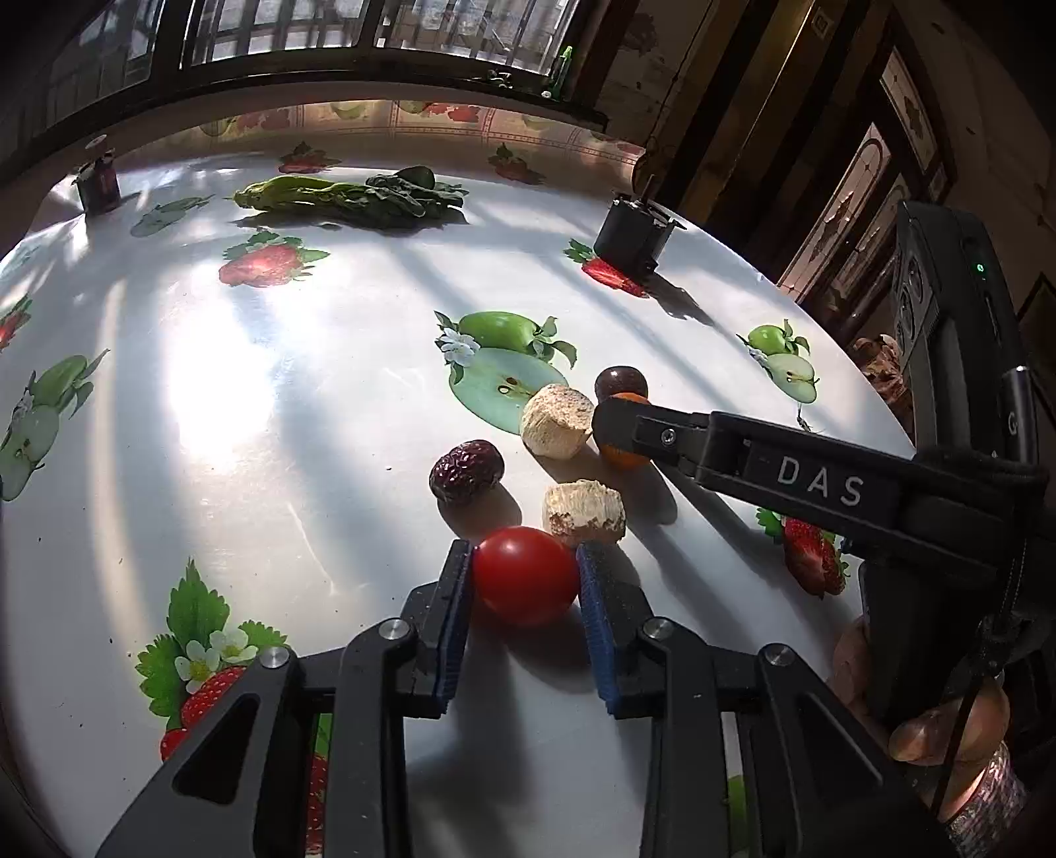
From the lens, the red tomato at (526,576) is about 0.11 metres away.
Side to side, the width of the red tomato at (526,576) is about 0.03 metres.
